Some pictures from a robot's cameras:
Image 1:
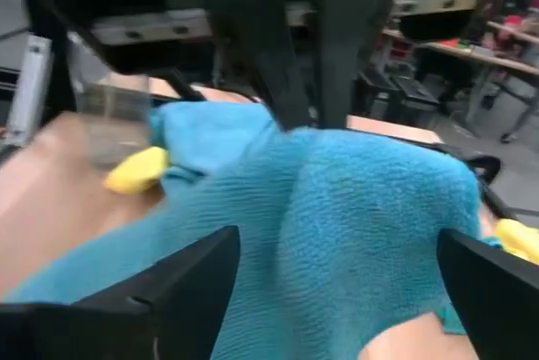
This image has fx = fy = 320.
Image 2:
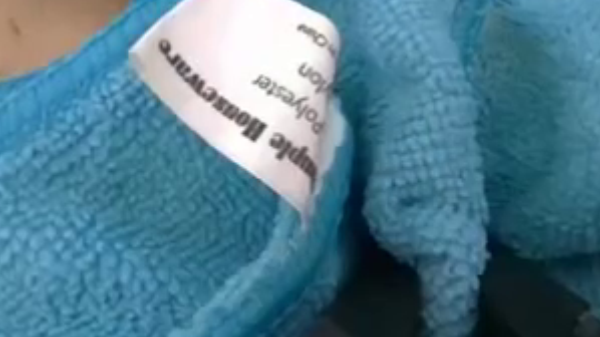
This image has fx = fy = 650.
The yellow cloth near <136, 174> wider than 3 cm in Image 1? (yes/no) yes
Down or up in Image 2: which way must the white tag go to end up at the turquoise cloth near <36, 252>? down
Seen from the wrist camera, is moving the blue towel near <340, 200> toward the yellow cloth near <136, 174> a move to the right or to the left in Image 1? left
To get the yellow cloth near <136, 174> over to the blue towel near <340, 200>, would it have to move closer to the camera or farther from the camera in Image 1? closer
